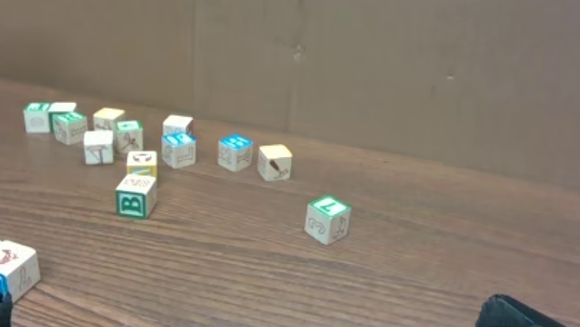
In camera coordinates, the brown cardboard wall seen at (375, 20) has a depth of 0.567 metres.
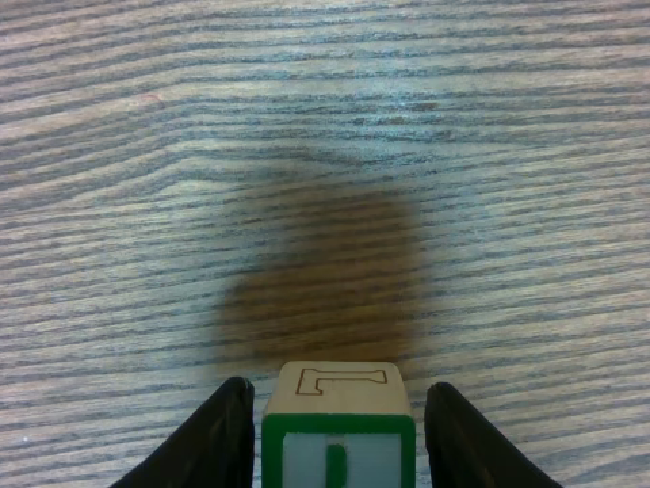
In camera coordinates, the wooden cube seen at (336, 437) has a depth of 0.073 metres.
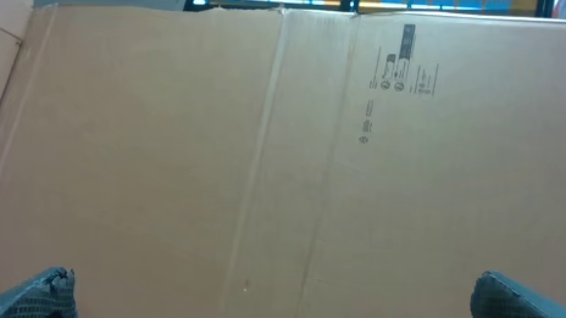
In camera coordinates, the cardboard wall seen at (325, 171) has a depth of 0.696 metres.
